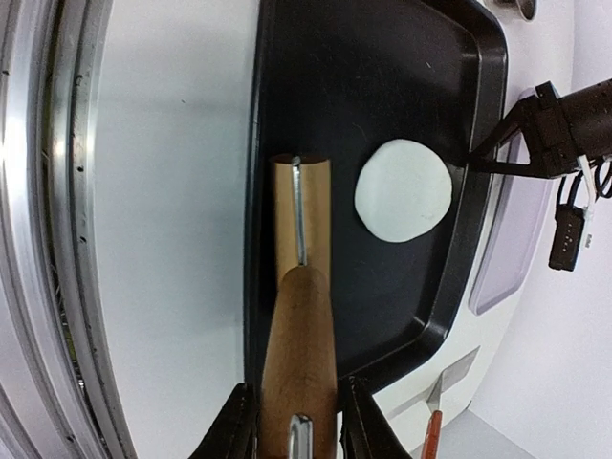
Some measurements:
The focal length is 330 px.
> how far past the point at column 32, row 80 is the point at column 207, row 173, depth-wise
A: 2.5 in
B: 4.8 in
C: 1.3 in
A
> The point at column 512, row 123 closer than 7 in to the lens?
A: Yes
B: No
B
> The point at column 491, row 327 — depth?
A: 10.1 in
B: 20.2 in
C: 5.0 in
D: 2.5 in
B
